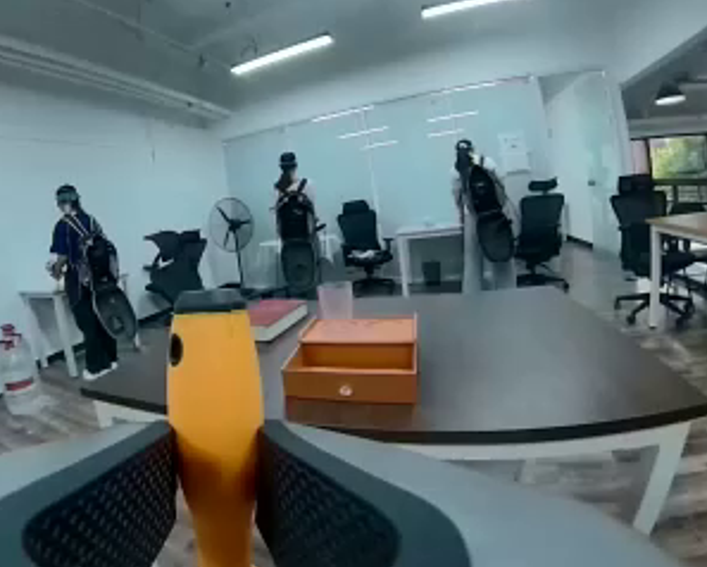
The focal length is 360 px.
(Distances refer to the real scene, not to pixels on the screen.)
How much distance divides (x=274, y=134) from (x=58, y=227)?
338.3 cm

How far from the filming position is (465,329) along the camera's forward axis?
0.958m

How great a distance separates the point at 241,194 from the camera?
4901 mm

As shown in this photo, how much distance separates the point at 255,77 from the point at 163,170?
6.533ft

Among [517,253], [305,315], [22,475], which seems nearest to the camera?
[22,475]

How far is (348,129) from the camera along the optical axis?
4490 millimetres

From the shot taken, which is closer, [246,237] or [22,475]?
[22,475]

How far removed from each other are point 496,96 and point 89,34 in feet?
15.188

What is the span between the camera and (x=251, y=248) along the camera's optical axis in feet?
16.094

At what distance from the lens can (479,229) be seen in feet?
10.397

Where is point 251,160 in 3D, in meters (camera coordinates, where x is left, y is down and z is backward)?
(1.382, -1.750, -4.794)

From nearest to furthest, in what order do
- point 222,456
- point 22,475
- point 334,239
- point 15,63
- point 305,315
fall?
point 22,475 → point 222,456 → point 305,315 → point 15,63 → point 334,239

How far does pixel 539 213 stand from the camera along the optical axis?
13.013 ft

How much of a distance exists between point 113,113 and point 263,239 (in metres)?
2.604

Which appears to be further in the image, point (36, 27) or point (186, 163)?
point (186, 163)

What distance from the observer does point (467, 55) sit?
4.056 m

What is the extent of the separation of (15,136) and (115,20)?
1.791 m

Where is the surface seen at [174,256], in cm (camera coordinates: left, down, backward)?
(91.4, -13.6, -170.7)

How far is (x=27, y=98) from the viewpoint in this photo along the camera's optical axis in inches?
83.90

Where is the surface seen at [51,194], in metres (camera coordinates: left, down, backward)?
(2.701, -0.810, -2.437)

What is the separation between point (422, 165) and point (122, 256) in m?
3.666

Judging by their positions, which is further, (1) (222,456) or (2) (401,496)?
(1) (222,456)

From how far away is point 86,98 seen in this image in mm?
2797
